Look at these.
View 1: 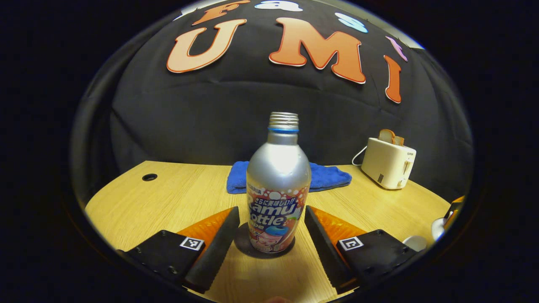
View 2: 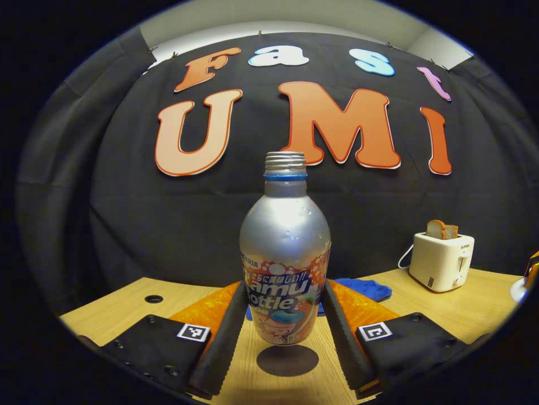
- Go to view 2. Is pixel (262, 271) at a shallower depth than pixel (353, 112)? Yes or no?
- Yes
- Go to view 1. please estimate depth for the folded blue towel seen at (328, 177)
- 33.9 cm or so.
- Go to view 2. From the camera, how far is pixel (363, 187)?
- Maybe 42.5 cm.
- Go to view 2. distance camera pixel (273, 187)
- It's roughly 10.1 cm from the lens.
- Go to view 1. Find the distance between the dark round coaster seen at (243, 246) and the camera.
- It's roughly 13.6 cm from the lens.
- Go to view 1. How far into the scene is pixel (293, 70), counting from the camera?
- Depth: 32.1 cm.
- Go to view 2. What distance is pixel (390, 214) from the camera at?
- 44.2 cm or so.
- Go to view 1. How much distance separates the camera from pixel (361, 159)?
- 51.1 cm.
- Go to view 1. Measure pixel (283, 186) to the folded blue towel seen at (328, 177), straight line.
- roughly 29.5 cm
